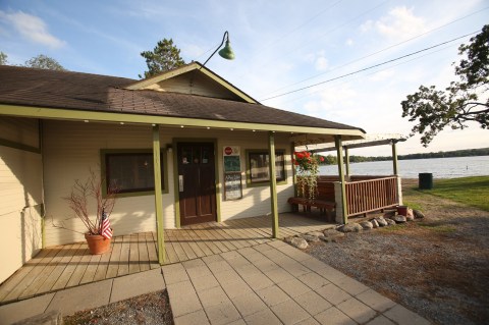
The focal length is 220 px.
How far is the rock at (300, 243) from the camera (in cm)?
480.9
